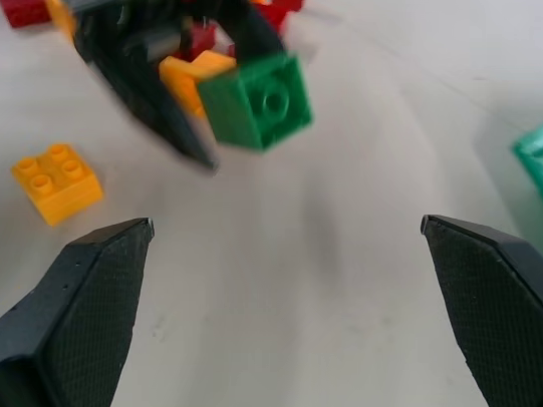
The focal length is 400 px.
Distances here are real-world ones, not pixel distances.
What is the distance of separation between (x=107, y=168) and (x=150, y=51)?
76mm

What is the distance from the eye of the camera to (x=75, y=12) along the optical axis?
15.3cm

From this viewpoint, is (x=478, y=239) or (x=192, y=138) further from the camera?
(x=192, y=138)

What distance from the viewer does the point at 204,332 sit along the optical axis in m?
0.169

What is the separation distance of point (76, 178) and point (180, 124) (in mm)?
73

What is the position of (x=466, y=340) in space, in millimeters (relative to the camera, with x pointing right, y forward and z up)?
(40, 81, -28)

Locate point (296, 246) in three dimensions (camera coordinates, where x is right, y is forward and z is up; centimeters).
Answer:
(1.3, 20.4, -2.2)

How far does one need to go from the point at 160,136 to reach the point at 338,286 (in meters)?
0.106

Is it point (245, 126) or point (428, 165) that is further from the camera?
point (428, 165)

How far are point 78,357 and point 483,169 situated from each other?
0.254 metres

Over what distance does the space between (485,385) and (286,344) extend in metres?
0.106

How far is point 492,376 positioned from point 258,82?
125 millimetres

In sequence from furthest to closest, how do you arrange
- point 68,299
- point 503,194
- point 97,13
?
point 503,194 → point 97,13 → point 68,299

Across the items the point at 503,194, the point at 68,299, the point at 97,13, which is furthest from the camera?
the point at 503,194

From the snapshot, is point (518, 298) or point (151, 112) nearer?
point (518, 298)

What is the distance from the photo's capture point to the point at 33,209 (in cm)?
21.3

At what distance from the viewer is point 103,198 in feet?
0.708

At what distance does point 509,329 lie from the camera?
6.8 centimetres

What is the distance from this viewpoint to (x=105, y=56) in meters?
0.159

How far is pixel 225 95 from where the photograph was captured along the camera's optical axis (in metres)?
0.161

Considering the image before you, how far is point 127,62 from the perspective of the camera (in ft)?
0.531

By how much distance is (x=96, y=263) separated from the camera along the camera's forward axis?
0.231 ft

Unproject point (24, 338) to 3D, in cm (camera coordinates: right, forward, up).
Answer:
(-3.6, 5.6, -1.9)
